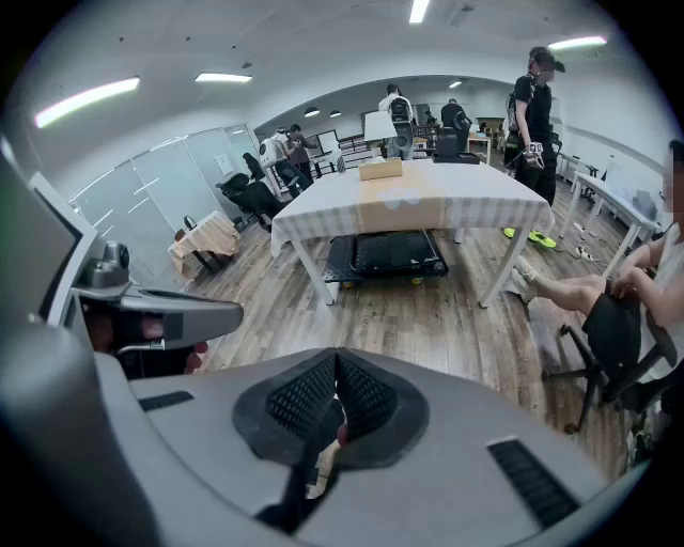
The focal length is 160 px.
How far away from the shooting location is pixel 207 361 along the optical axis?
1.088 metres

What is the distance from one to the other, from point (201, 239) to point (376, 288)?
7.595ft

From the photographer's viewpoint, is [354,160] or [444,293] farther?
[354,160]

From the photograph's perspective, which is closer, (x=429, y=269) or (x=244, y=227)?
(x=429, y=269)

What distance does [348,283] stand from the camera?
4.165 ft

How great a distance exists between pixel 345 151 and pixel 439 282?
4.033 metres

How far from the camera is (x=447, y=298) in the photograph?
100.3 centimetres

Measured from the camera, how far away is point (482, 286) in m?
0.975

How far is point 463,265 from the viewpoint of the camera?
1156 millimetres

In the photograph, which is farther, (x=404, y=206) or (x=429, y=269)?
(x=429, y=269)

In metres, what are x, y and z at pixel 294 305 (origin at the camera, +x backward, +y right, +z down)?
(-1.330, -0.390, 0.292)

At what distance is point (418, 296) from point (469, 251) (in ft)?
2.423

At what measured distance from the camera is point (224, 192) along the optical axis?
1309 millimetres

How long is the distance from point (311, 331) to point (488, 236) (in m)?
1.922

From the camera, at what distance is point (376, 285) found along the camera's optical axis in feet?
4.104

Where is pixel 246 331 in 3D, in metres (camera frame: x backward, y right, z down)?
(-1.242, -0.816, 0.530)

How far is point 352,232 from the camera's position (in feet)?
2.257

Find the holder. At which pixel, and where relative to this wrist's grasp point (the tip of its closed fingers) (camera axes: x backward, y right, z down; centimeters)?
(382, 169), offset (-65.1, 22.7, -58.9)
